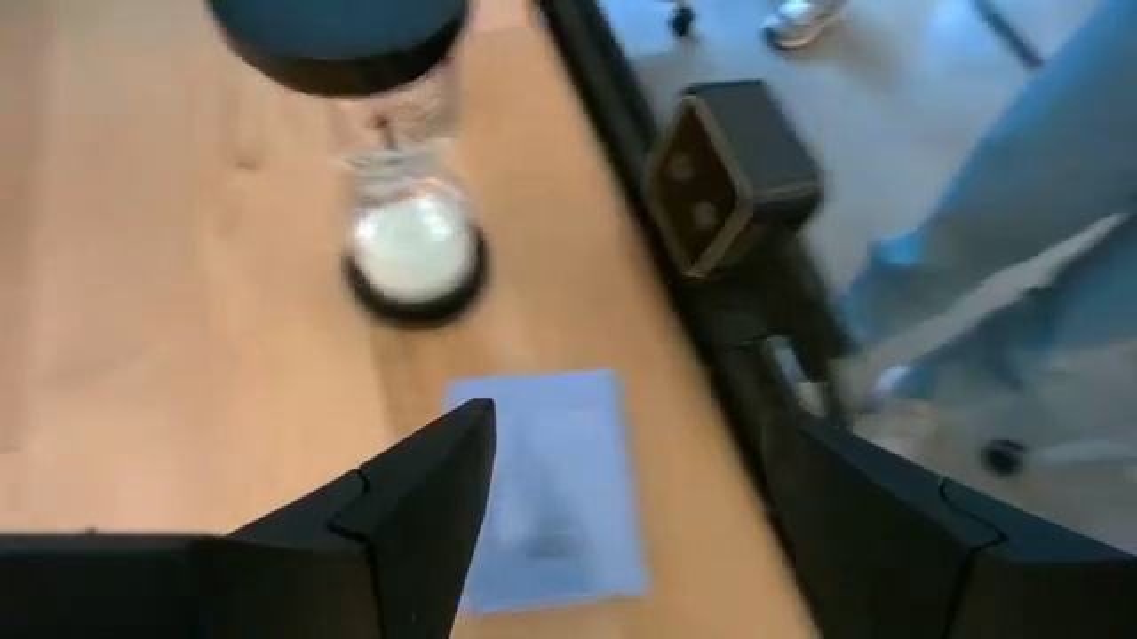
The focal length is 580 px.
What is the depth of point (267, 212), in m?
0.20
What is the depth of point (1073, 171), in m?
0.58
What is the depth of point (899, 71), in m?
1.57
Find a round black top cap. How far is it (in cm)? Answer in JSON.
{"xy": [338, 47], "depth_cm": 9.6}
